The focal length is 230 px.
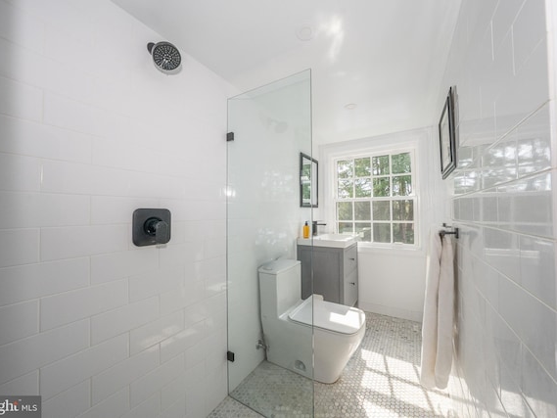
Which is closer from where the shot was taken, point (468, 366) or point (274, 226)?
point (468, 366)

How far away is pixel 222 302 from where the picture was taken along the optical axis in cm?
157

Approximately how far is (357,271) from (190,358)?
2069 millimetres

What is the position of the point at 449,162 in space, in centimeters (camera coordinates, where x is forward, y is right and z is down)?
(126, 96, -26)

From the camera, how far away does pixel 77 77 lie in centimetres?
95

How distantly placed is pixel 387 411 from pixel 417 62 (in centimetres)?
220

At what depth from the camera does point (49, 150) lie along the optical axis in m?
0.88

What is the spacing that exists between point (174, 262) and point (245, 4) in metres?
1.31

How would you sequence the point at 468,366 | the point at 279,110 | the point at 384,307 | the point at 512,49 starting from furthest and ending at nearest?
the point at 384,307
the point at 279,110
the point at 468,366
the point at 512,49

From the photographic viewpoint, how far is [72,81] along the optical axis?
3.09 ft

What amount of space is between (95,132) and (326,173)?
8.42 ft

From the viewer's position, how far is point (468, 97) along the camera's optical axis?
0.93m

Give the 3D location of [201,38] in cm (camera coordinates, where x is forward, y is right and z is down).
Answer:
(126, -41, -92)

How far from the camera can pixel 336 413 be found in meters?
1.42

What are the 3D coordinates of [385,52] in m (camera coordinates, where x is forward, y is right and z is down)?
(1.33, 0.63, -0.92)

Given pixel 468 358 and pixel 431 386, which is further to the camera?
pixel 431 386

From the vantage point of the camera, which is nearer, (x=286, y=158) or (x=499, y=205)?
(x=499, y=205)

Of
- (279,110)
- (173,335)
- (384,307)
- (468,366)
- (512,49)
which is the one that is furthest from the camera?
(384,307)

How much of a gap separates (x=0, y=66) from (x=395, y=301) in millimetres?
3295

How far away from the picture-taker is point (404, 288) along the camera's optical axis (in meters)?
2.56

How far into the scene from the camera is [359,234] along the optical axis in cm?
289

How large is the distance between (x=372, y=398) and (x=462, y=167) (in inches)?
61.4

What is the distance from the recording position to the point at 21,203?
0.82m
